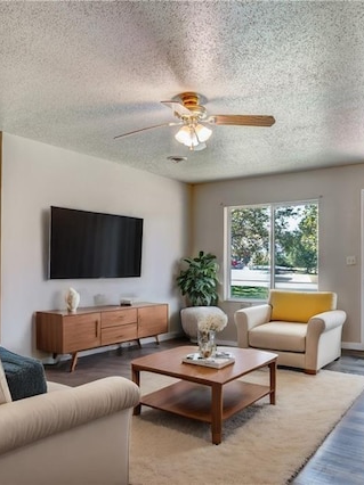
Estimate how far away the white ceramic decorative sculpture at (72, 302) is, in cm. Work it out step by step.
Opposite edges: (72, 287), (72, 313)
Actual size ~ 29.2 cm
Size in the image = 313 - 287 = 26 px
Focal length ~ 420 px
Depth = focal length * actual size / size in the image = 420 * 29.2 / 26 = 471.7 cm
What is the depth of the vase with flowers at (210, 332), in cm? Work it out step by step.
Opposite edges: (220, 312), (202, 357)
Actual size ~ 37.5 cm
Size in the image = sqrt((220 - 202)**2 + (357 - 312)**2) = 48 px
Depth = focal length * actual size / size in the image = 420 * 37.5 / 48 = 328.1 cm
